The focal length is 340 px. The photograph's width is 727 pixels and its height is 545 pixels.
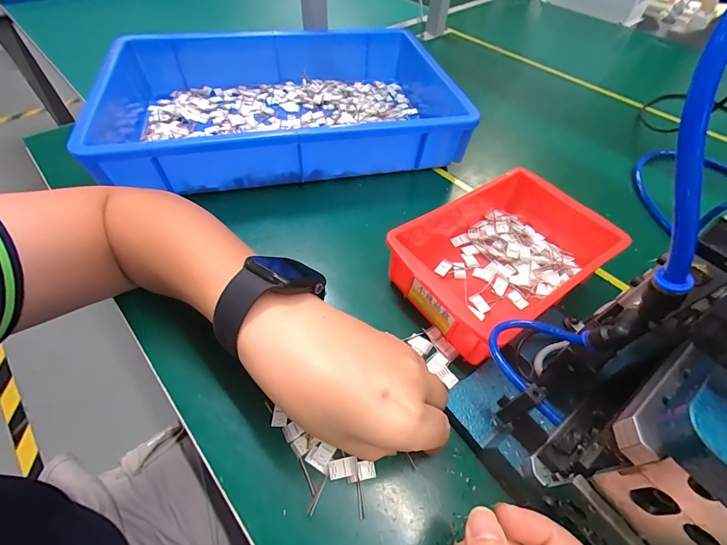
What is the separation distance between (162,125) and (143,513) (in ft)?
1.558

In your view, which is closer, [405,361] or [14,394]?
[405,361]

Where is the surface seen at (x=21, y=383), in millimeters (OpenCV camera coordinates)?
(-897, 290, 894)

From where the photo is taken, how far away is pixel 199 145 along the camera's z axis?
33.6cm

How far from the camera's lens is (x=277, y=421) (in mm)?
258

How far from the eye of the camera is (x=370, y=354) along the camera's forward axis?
19.4 cm

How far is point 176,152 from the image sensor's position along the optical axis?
334 millimetres

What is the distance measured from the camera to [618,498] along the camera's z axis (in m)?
0.157

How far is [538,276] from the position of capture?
347 millimetres

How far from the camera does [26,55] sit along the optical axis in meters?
0.810

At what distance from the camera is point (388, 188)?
1.434 feet

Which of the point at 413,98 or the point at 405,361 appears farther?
the point at 413,98

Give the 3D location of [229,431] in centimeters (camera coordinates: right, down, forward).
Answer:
(-10.1, 12.0, 25.7)

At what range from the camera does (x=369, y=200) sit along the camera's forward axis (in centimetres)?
41.9

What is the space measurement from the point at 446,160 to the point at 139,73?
459 mm

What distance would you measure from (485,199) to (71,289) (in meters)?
0.407

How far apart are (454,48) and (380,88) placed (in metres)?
0.287

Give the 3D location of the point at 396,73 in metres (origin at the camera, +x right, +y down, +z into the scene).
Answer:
(0.058, -0.348, 0.595)

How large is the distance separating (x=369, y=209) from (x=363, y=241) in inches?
1.95

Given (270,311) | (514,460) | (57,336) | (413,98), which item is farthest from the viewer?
(57,336)

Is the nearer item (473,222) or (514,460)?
(514,460)

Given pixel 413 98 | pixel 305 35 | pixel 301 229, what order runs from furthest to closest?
pixel 413 98 → pixel 305 35 → pixel 301 229

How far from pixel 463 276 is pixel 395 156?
0.177 m
